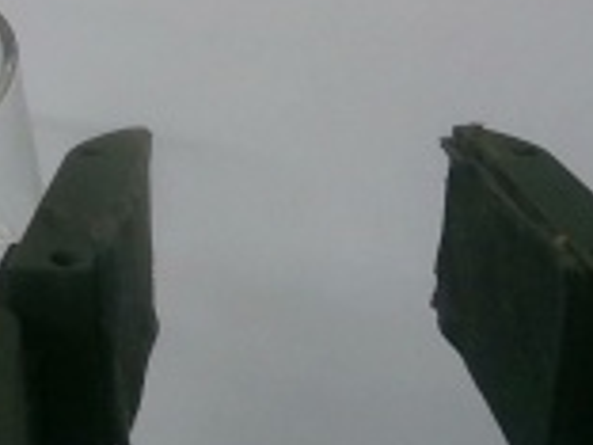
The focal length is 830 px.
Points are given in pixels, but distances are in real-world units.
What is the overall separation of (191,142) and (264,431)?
10.4 centimetres

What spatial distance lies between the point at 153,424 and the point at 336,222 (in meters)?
0.080

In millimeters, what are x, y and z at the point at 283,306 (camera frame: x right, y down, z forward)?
(-4, 22, 224)

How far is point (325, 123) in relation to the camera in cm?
27.5

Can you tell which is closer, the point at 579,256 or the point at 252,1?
the point at 579,256

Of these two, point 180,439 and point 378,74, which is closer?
point 180,439

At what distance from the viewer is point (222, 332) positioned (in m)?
0.217

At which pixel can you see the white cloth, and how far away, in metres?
(370, 62), 0.298 metres

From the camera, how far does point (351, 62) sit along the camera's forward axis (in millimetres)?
298

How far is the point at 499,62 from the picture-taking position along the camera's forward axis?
0.982 feet

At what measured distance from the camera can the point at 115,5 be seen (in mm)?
322

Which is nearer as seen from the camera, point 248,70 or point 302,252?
point 302,252

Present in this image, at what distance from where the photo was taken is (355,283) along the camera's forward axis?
23.0 centimetres

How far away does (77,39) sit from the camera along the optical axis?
306 mm

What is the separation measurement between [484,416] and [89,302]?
0.488 feet

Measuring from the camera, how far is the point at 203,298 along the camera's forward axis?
224 mm

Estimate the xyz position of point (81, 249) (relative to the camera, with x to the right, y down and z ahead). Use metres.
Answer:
(-0.020, 0.002, 0.075)
